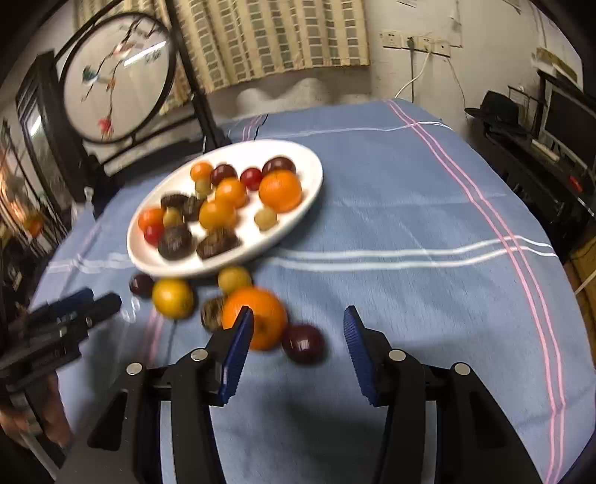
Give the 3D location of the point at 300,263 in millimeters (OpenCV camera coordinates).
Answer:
(1, 9, 198)

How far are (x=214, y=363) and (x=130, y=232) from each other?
249 millimetres

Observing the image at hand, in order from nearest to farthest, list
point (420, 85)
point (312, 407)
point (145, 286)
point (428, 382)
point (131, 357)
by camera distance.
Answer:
point (428, 382) → point (312, 407) → point (131, 357) → point (145, 286) → point (420, 85)

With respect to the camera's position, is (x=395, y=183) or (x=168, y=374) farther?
(x=395, y=183)

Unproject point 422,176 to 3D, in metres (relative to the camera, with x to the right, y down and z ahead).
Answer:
(0.154, -0.097, 0.246)

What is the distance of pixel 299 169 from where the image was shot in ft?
0.89

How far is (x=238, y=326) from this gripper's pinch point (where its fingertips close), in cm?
4.4

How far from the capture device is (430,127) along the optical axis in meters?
0.32

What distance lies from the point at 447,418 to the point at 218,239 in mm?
199

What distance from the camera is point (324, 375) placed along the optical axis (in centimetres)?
13.3

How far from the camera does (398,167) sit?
268 mm

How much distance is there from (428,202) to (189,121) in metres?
0.40

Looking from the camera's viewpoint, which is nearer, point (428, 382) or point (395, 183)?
point (428, 382)

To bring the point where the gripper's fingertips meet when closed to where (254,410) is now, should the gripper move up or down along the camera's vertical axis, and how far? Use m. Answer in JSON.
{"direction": "down", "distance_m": 0.067}

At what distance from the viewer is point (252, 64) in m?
0.67

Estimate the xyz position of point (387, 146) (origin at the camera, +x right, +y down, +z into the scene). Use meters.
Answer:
(0.137, -0.166, 0.311)

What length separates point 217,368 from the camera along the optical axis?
0.07 meters

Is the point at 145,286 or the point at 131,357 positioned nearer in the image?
the point at 131,357

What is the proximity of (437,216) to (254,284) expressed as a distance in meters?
0.19

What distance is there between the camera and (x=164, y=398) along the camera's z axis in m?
0.06

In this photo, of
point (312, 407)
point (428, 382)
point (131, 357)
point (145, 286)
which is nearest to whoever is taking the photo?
point (428, 382)

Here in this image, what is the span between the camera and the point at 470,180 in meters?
0.21

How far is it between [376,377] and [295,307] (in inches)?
4.21

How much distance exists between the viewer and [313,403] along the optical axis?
122 millimetres

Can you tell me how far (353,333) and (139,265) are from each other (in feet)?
0.66

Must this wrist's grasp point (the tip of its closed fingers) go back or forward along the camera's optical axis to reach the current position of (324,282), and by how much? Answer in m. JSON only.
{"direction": "forward", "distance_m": 0.052}

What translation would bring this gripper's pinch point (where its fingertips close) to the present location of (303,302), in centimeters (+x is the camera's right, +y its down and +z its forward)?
(0.2, 0.1, 4.3)
